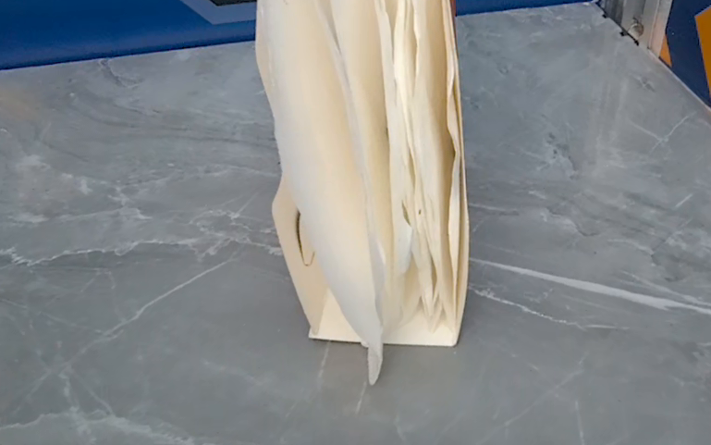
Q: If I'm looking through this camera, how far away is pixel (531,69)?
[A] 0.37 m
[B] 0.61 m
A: [A] 0.37 m
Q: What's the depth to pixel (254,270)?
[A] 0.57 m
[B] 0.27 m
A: [B] 0.27 m
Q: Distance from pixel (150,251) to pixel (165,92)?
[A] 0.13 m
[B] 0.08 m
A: [A] 0.13 m
